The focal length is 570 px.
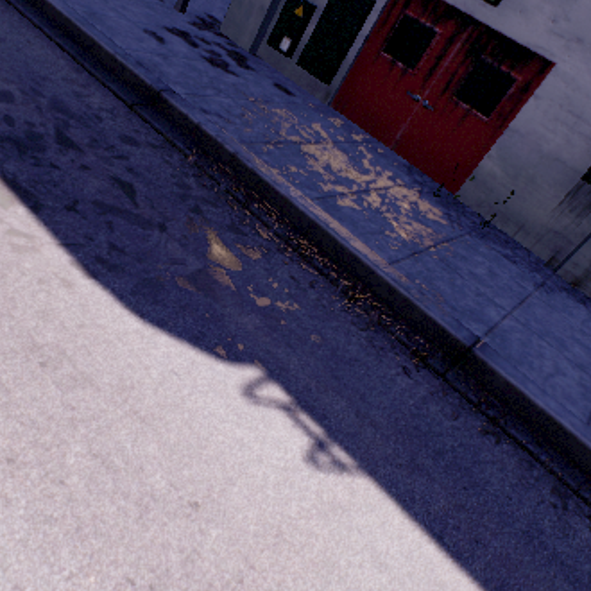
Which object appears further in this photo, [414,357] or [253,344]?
[414,357]

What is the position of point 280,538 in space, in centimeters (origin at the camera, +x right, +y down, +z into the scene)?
(-11, 145, 339)

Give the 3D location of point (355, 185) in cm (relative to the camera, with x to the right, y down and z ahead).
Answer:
(78, -155, 842)

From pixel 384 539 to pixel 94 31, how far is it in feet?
25.4

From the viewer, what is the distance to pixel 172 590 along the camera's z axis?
279 cm

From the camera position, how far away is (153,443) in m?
3.42

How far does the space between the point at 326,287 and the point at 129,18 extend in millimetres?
6572

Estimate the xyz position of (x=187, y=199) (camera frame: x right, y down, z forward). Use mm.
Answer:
(-1204, -1034, 6129)

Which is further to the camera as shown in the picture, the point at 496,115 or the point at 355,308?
the point at 496,115

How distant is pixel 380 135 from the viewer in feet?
36.5

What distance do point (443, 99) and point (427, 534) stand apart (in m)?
8.26

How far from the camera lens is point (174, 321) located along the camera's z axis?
4.43m

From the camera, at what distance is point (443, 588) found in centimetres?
379

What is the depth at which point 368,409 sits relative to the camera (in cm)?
486

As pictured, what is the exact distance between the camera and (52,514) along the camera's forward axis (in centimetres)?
273

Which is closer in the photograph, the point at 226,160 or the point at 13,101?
the point at 13,101

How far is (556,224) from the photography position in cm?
991

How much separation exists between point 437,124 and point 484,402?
6269 mm

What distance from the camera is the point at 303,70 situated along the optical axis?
11.5 metres

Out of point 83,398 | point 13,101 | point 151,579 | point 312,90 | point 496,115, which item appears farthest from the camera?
point 312,90

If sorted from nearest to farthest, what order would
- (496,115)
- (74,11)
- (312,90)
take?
(74,11)
(496,115)
(312,90)

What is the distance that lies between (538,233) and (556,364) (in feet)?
12.3

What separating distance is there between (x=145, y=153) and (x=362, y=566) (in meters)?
4.93
